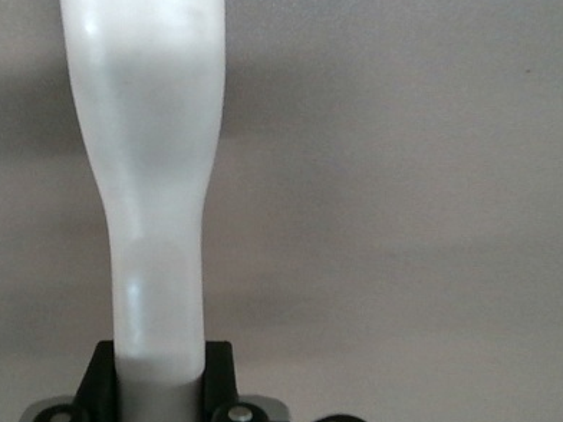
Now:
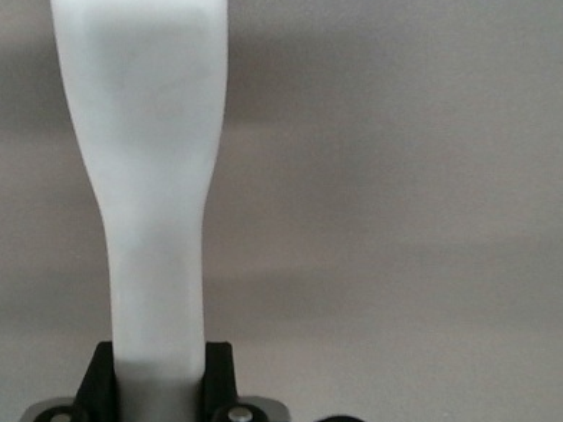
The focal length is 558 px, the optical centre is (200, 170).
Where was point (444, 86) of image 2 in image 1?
[355, 271]
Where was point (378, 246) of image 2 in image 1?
[308, 404]
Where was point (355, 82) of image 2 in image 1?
[277, 270]
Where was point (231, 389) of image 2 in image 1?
on the gripper
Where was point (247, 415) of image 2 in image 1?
on the gripper
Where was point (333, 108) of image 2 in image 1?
[260, 291]
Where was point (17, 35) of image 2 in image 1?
out of view
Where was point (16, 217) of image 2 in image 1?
out of view
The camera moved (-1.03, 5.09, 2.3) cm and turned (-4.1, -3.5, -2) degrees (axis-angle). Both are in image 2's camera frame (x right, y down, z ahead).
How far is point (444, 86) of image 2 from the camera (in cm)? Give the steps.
In image 1: (355, 271)
Lens distortion: small
Corrected for the turn = (355, 271) rotated by (4.1, 3.5, 2) degrees = (388, 238)
Parallax in y = 238 - 86 = 152 px
Pixels from centre = 238 - 170 = 68 px
Depth = (focal length * move down - pixels from centre * move ahead) / parallax = (558 * 5.09 - 68 * 2.3) / 152 = (2840.22 - 156.4) / 152 = 2683.82 / 152 = 17.7 cm
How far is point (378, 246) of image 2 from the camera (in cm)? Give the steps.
In image 1: (308, 404)
Lens distortion: small
Corrected for the turn = (308, 404) rotated by (4.1, 3.5, 2) degrees = (333, 365)
Parallax in y = 365 - 246 = 119 px
Pixels from centre = 365 - 170 = 195 px
Depth = (focal length * move down - pixels from centre * move ahead) / parallax = (558 * 5.09 - 195 * 2.3) / 119 = (2840.22 - 448.5) / 119 = 2391.72 / 119 = 20.1 cm
